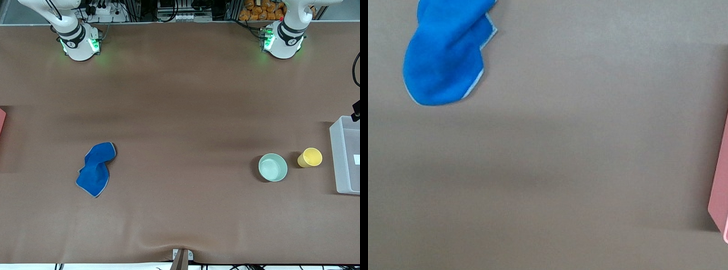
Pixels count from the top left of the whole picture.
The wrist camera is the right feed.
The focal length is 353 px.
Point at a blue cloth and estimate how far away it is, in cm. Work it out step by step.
Position in the image: (448, 47)
Edge pixels: (418, 24), (486, 44)
Size in pixels = sqrt((486 - 418)^2 + (44 - 24)^2) = 71 px
True size: about 10.9 cm
Depth = focal length * true size / size in pixels = 353 * 10.9 / 71 = 54.2 cm
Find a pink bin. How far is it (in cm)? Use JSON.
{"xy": [724, 162], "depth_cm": 58.6}
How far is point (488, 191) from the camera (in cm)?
66.1
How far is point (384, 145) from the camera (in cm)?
64.9
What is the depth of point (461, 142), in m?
0.641
